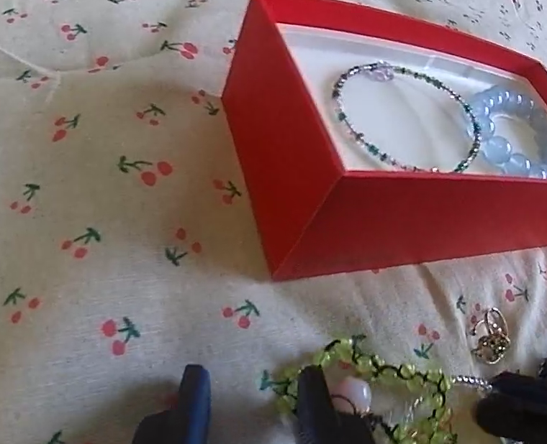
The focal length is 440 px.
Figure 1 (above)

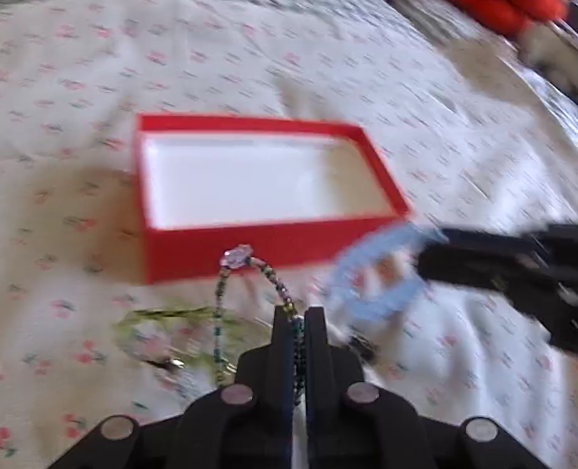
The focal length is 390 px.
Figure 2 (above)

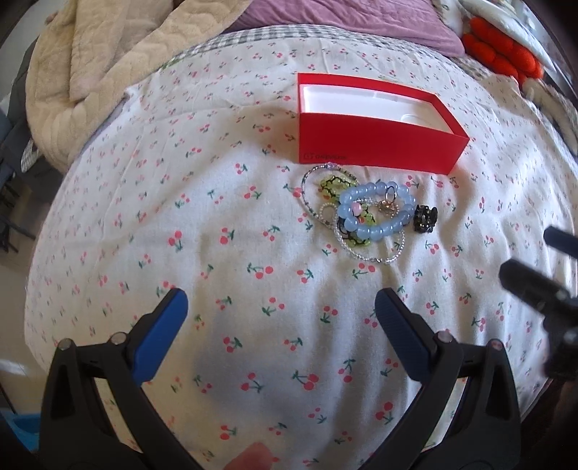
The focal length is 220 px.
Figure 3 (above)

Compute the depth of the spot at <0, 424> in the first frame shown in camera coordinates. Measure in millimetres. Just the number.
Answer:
90
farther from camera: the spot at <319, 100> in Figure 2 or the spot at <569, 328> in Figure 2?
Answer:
spot at <319, 100> in Figure 2
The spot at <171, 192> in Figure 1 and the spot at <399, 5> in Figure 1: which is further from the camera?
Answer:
spot at <399, 5> in Figure 1
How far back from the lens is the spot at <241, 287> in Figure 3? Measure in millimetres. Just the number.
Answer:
152
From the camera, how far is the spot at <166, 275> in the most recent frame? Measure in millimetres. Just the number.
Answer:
160
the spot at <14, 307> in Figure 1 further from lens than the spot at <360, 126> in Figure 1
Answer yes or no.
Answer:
No.
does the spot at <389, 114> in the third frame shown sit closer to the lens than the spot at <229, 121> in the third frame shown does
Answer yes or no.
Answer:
Yes.
